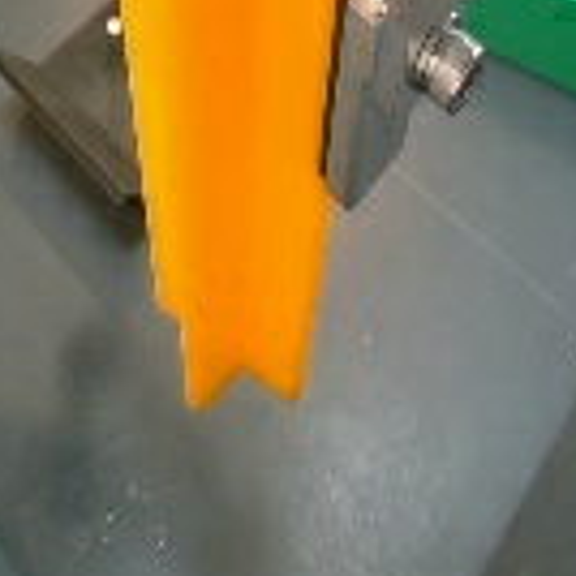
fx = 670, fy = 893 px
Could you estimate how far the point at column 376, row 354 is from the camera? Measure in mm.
The depth is 341 millimetres.
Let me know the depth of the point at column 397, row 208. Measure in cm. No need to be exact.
Its depth is about 38 centimetres.
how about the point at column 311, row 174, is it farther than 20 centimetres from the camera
no
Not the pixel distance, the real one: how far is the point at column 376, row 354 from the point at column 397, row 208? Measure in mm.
Straight line: 69 millimetres.
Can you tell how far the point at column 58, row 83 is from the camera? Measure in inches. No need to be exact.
The camera is 15 inches from the point at column 58, row 83.
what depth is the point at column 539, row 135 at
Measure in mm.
The camera is 397 millimetres from the point at column 539, row 135.
